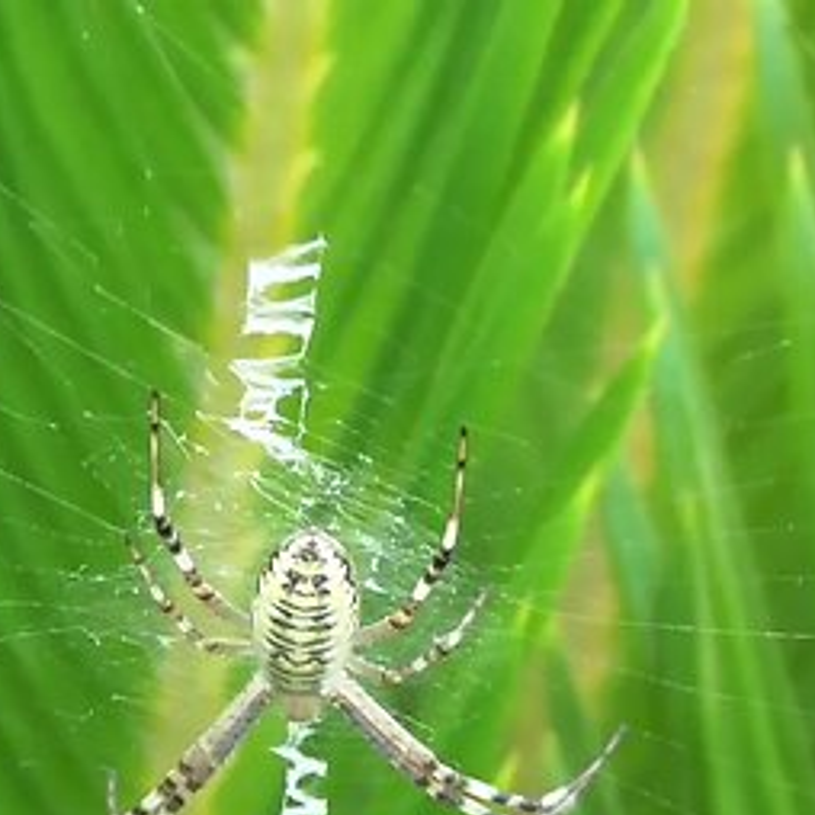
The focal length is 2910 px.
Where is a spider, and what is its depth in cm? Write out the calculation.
Position in the image: (322, 669)
Edges: (129, 553), (585, 784)
Size in the image = sqrt((585 - 129)^2 + (784 - 553)^2) = 511 px
True size ≈ 3.8 cm
Depth = focal length * true size / size in the image = 2910 * 3.8 / 511 = 21.6 cm
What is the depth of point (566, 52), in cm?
15.9
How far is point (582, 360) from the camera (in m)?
0.19
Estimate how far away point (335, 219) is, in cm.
15.6
